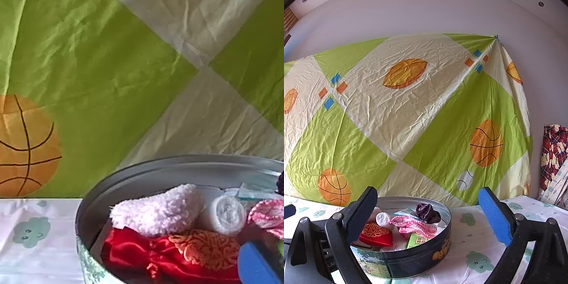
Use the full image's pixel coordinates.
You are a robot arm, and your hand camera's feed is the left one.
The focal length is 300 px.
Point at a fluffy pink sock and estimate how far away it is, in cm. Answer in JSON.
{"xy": [158, 211], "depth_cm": 21.3}
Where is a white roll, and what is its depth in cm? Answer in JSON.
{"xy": [227, 214], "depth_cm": 21.6}
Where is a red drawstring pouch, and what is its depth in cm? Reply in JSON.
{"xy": [171, 261], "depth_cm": 18.7}
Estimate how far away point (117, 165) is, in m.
0.400
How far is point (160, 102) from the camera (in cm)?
35.9
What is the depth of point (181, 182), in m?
0.379
